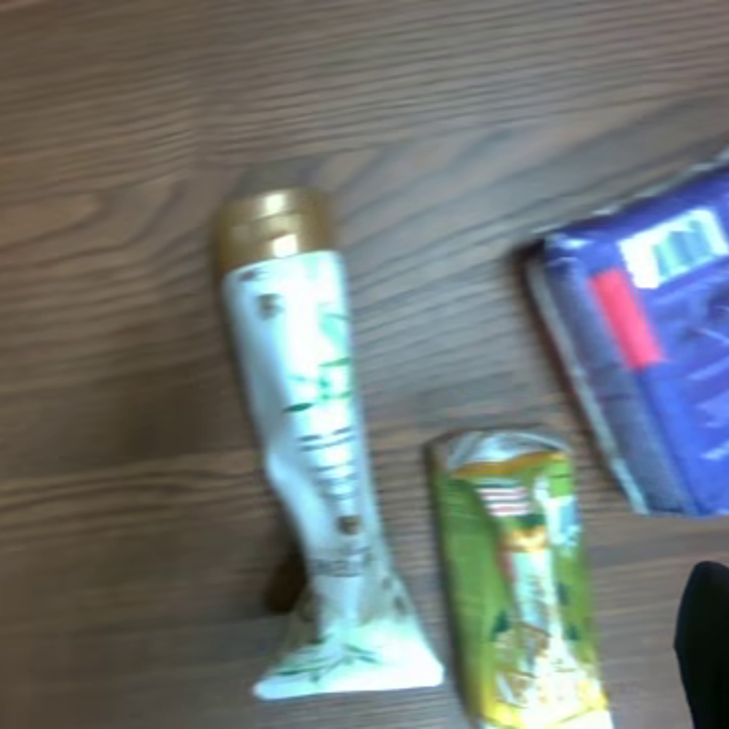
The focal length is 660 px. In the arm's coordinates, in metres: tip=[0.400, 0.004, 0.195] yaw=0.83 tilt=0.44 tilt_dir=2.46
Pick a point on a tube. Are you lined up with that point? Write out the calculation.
Tube: pixel (355, 649)
Going straight down, the gripper lands at: (329, 451)
Gap right in the picture ≈ 0.010 m
Gap up in the picture ≈ -0.076 m
Picture right, in the arm's axes = (cos(yaw), sin(yaw)) = (cos(0.83), sin(0.83)) = (0.675, 0.738)
Picture up, in the arm's axes = (-sin(yaw), cos(yaw)) = (-0.738, 0.675)
Move = gap right * picture right + gap up * picture up = 0.010 * (0.675, 0.738) + (-0.076) * (-0.738, 0.675) = (0.063, -0.044) m
Target = tip + move = (0.400, 0.004) + (0.063, -0.044) = (0.463, -0.040) m
Distance to move = sqrt(0.063^2 + (-0.044)^2) = 0.077 m
Lined up (within 0.02 m)? 0.077 >= 0.02, so no
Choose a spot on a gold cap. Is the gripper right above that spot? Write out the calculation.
Gold cap: pixel (274, 223)
Going straight down, the gripper lands at: (329, 451)
Gap right in the picture ≈ -0.022 m
Gap up in the picture ≈ 0.084 m
Picture right, in the arm's axes = (cos(yaw), sin(yaw)) = (cos(0.83), sin(0.83)) = (0.675, 0.738)
Picture up, in the arm's axes = (-sin(yaw), cos(yaw)) = (-0.738, 0.675)
Move = gap right * picture right + gap up * picture up = -0.022 * (0.675, 0.738) + 0.084 * (-0.738, 0.675) = (-0.077, 0.040) m
Target = tip + move = (0.400, 0.004) + (-0.077, 0.040) = (0.323, 0.044) m
Distance to move = sqrt((-0.077)^2 + 0.040^2) = 0.087 m
Lined up (within 0.02 m)? 0.087 >= 0.02, so no
